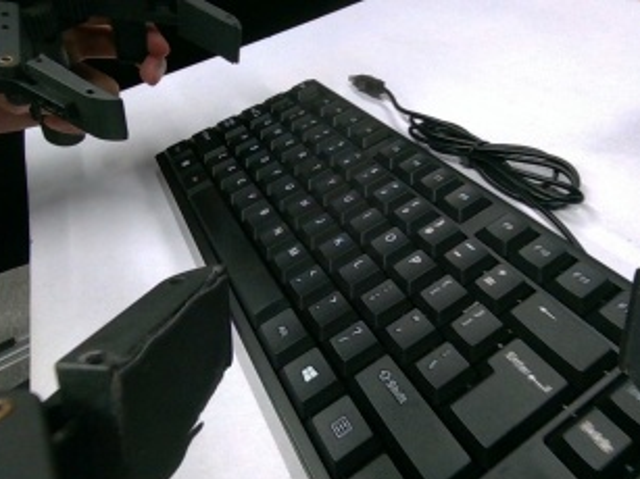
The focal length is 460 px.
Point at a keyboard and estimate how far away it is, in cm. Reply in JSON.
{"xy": [430, 317], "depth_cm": 17.1}
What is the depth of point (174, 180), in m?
0.285
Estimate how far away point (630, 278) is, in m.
0.184
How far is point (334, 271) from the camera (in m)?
0.197
